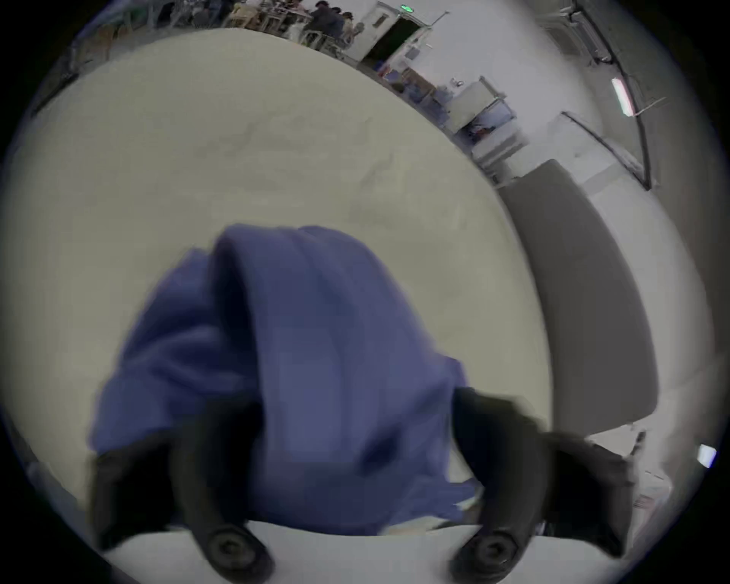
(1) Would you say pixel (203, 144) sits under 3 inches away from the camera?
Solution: No.
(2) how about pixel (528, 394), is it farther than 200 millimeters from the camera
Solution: Yes.
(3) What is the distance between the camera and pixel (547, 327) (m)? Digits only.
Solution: 0.709
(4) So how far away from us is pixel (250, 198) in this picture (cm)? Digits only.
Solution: 16.5
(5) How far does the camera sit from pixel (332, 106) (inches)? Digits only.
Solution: 12.7
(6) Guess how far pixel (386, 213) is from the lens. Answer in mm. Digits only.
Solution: 268
